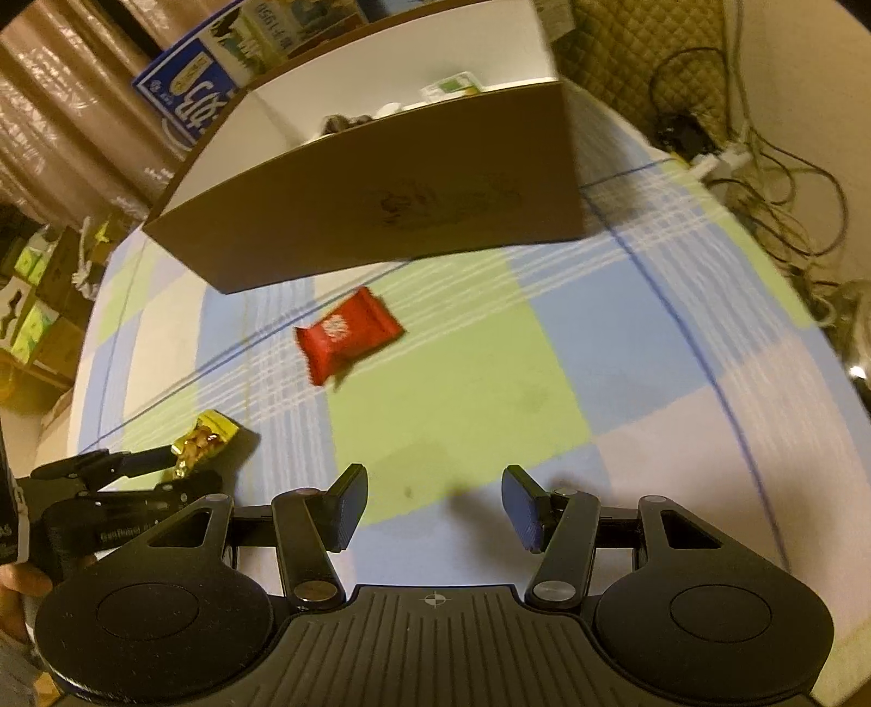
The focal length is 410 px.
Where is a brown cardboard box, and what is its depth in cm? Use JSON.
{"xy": [382, 211], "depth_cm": 24.8}
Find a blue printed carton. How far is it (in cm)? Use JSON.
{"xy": [191, 92], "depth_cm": 32.9}
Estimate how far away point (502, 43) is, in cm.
30.5
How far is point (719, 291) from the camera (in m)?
0.20
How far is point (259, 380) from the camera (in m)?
0.31
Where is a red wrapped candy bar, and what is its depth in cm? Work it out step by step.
Pixel: (347, 334)
Edge pixels: (305, 360), (387, 308)
Apparent size = sqrt((387 - 305)^2 + (360 - 308)^2) = 97 px
Physical size ≈ 6.6 cm
Distance = focal length * physical size / apparent size = 410 * 6.6 / 97 = 27.9 cm
